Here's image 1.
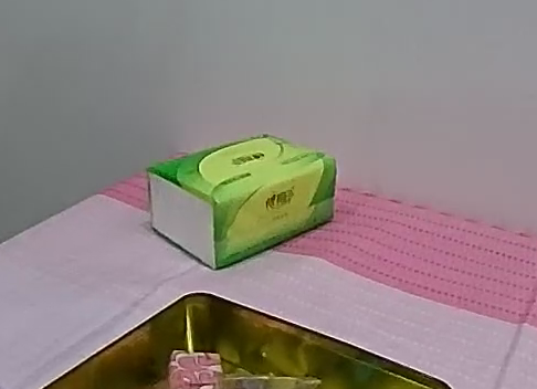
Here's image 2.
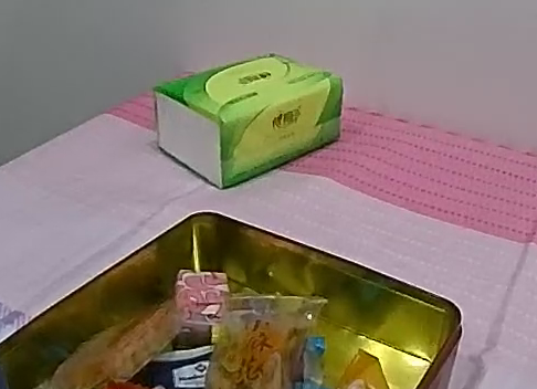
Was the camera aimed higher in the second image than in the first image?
No
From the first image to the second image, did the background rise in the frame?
Yes
